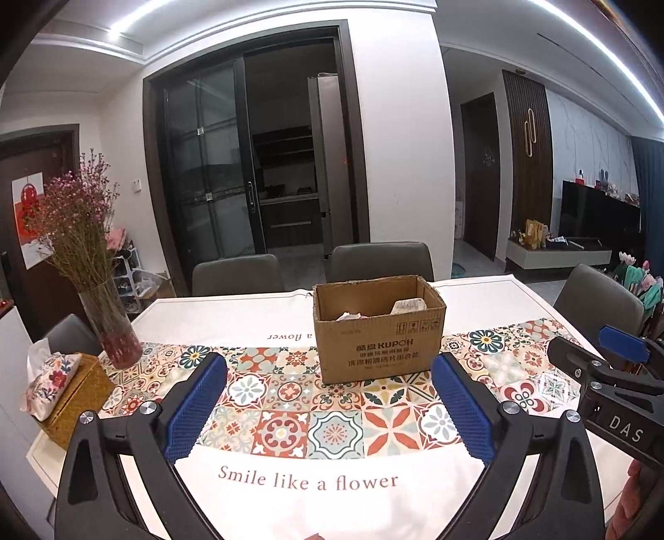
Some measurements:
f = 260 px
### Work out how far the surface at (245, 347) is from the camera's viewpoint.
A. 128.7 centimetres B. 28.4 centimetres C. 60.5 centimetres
C. 60.5 centimetres

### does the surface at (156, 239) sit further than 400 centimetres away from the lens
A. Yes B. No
B. No

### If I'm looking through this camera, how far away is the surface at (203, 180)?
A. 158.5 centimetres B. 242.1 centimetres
A. 158.5 centimetres

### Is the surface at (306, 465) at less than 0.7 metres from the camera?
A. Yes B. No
A. Yes

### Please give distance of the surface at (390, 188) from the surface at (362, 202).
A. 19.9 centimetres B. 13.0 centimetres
A. 19.9 centimetres

